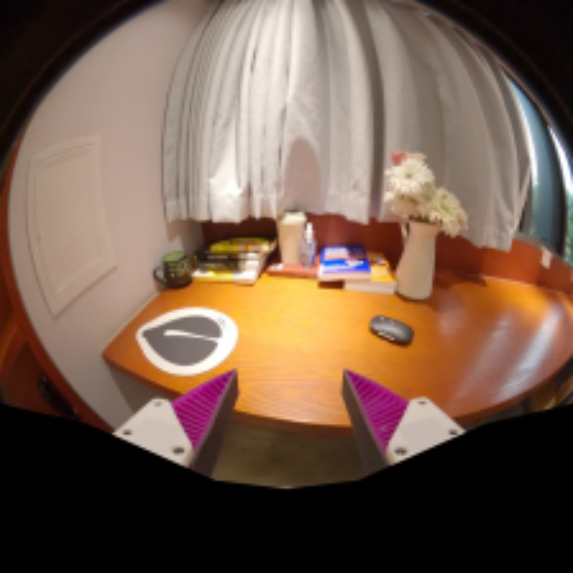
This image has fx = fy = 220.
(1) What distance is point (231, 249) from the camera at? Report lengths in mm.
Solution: roughly 693 millimetres
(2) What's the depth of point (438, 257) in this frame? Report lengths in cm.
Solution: roughly 70.2 centimetres
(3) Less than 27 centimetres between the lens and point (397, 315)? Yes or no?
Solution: no
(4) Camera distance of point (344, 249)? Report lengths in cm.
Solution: roughly 73.3 centimetres
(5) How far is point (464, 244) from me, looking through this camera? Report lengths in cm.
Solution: roughly 64.8 centimetres
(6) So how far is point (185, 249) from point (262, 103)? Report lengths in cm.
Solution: roughly 55.7 centimetres
